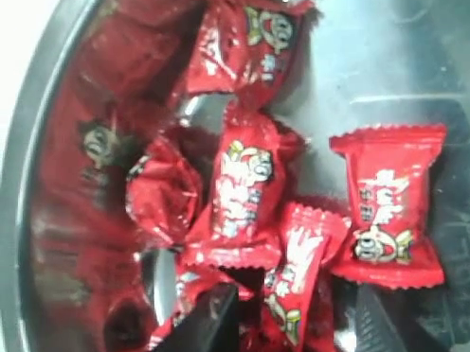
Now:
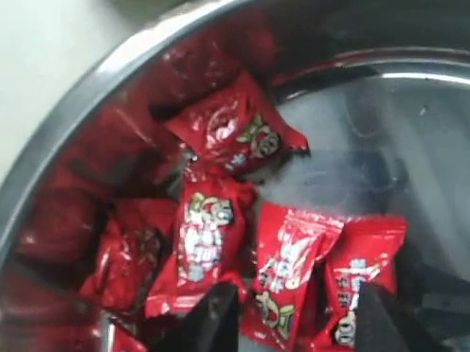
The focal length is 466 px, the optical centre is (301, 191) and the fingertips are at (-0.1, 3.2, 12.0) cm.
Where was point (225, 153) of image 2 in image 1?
[252, 66]
